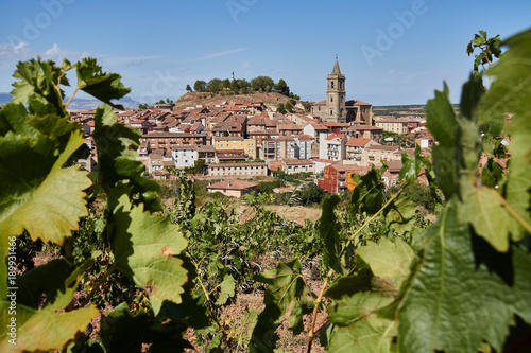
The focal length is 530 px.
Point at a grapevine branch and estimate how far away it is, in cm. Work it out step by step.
Position in the image: (341, 256)
Opposite edges: (307, 351), (405, 183)
Apparent size = √((405 - 307)² + (351 - 183)²) = 194 px
True size ≈ 33.0 cm
Distance from the camera = focal length · true size / apparent size = 530 · 33.0 / 194 = 90.2 cm
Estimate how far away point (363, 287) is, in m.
0.888
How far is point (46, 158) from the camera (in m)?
0.889
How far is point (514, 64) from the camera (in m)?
0.872
